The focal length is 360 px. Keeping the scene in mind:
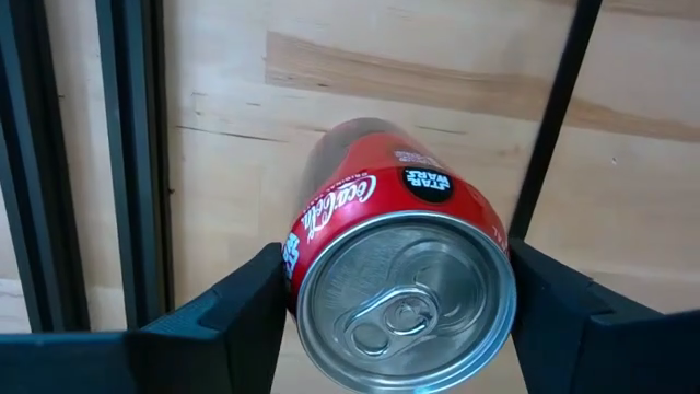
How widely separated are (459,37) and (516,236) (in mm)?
120

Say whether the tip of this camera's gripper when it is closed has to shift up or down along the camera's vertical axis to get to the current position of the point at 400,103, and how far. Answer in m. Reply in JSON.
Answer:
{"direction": "up", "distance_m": 0.069}

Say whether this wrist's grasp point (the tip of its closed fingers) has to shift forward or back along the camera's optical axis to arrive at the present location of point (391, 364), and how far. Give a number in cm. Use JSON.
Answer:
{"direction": "back", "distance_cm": 1.8}

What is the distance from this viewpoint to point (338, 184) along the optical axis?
0.090m

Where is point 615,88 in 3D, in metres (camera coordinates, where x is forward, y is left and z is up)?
(0.185, -0.139, 0.059)

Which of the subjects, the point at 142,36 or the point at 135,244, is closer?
the point at 142,36

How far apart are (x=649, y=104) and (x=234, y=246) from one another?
0.245 metres

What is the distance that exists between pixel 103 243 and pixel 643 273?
338 millimetres

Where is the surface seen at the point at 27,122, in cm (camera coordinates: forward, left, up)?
(17.2, 15.9, 3.8)

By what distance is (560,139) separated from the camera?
0.637ft

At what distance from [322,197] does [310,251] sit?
14 millimetres

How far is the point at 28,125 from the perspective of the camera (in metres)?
0.172

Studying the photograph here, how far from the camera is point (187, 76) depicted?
0.177 meters

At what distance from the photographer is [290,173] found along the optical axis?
7.77 inches

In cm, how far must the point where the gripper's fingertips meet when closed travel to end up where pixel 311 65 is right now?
11.4

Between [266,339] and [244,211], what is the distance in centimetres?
13.4

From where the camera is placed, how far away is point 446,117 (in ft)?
0.617

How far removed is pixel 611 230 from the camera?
21.6 cm

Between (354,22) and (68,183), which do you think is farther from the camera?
(68,183)

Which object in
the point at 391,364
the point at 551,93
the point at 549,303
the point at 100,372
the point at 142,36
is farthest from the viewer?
the point at 551,93

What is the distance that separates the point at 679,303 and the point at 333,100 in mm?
266

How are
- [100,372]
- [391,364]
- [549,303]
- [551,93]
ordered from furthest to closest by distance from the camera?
[551,93] > [391,364] > [549,303] > [100,372]

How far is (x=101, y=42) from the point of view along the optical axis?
16.0 centimetres

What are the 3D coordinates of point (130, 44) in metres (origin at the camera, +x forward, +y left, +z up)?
(0.160, 0.101, 0.071)

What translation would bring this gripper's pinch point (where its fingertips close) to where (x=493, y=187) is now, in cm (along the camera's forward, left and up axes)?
(9.4, -7.1, 2.6)

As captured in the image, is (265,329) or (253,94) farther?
(253,94)

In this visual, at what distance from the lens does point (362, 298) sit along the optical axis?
0.282 feet
